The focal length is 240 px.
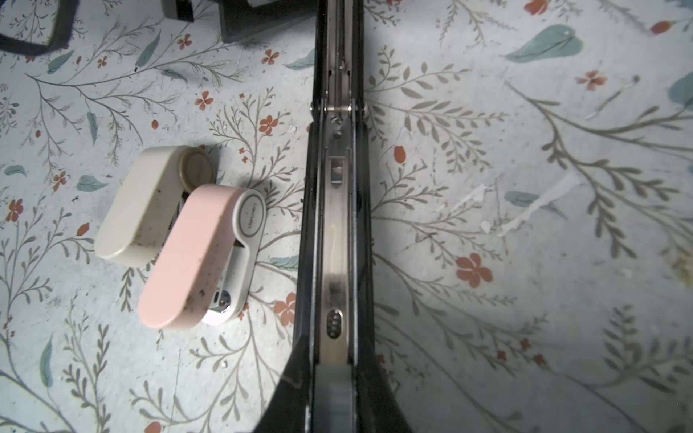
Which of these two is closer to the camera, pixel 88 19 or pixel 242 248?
pixel 242 248

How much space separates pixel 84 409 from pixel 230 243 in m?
0.131

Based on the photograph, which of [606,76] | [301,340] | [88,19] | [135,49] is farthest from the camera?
[88,19]

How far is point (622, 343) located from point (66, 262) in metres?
0.302

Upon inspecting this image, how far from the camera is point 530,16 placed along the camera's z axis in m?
0.133

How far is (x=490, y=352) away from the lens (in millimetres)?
104

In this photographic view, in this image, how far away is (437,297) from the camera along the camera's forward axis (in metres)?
0.112

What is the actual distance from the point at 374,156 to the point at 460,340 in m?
0.090

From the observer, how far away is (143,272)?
0.476 feet

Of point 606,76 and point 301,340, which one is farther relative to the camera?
point 606,76

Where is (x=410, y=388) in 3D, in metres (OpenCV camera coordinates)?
(0.026, 0.068, 0.107)

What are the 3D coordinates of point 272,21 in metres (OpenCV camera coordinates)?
(-0.045, -0.111, 0.143)

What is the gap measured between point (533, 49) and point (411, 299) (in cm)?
13.4

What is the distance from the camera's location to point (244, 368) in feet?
0.397

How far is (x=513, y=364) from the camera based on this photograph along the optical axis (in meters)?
0.102

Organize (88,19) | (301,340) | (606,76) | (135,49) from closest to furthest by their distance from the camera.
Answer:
(301,340)
(606,76)
(135,49)
(88,19)

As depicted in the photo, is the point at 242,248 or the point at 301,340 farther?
the point at 242,248

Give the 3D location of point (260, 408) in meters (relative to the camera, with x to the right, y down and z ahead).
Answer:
(-0.041, 0.085, 0.116)

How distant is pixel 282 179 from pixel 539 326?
0.135m

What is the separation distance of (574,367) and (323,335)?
0.097 metres

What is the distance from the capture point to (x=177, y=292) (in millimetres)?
94

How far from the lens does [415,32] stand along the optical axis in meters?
0.145

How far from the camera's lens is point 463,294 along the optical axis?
0.363 feet
